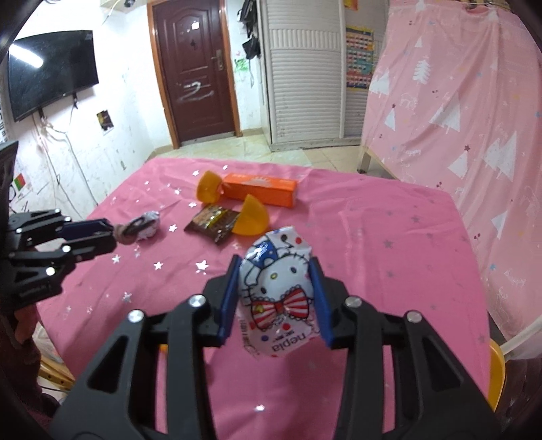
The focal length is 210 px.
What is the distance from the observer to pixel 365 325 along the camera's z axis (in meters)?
0.063

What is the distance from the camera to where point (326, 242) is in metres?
0.203

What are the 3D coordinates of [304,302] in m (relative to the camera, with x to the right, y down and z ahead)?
(0.015, 0.045, 0.097)

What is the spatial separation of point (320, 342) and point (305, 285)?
68 millimetres

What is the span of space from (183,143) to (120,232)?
8.848 feet

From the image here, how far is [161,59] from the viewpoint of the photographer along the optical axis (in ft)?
5.394

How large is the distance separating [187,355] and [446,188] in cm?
119.9

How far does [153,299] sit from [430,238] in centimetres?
29.7

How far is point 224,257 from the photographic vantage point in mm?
195

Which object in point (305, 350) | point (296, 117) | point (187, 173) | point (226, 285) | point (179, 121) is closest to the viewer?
point (226, 285)

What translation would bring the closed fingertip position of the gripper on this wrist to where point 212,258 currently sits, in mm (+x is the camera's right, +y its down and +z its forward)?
(-62, 7, 66)

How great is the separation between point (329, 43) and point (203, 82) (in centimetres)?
146.6

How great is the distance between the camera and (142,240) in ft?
0.710

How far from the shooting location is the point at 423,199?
240 millimetres

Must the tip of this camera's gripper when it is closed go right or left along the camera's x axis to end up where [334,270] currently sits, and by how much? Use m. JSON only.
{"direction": "right", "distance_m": 0.052}

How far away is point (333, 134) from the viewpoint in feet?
6.642

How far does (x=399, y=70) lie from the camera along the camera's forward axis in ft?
3.029

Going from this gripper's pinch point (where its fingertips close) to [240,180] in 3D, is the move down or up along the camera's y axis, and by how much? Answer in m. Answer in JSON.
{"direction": "up", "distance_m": 0.077}

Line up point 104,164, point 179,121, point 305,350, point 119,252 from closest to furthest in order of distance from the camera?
1. point 305,350
2. point 119,252
3. point 104,164
4. point 179,121

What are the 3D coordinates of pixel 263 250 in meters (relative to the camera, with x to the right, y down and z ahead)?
(-0.007, 0.020, 0.113)

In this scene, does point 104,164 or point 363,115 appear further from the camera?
point 363,115

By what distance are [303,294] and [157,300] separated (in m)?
0.142

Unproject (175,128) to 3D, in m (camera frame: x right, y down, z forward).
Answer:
(-1.254, -1.073, 2.277)

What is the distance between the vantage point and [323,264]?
0.184 meters

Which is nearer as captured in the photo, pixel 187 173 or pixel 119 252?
pixel 119 252

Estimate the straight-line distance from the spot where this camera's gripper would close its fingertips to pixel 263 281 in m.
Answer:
0.029
